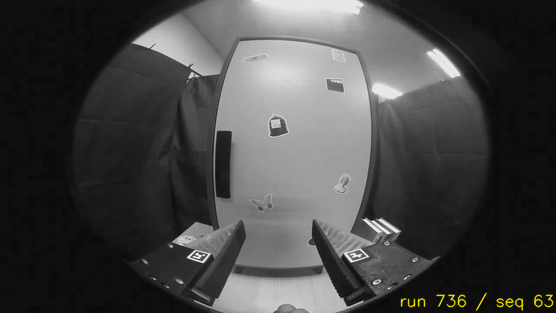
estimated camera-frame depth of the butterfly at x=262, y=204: 0.294 m
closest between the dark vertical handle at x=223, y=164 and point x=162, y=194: The dark vertical handle at x=223, y=164
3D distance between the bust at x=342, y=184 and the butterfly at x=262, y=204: 0.186 m
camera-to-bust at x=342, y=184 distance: 0.295 m
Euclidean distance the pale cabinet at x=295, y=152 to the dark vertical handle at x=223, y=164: 0.145 m
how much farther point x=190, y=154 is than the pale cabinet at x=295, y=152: 0.635 m
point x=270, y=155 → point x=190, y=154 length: 0.929 m
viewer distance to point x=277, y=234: 0.305 m
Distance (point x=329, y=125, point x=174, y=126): 1.207 m
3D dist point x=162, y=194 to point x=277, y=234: 0.978 m
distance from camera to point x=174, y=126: 0.904 m
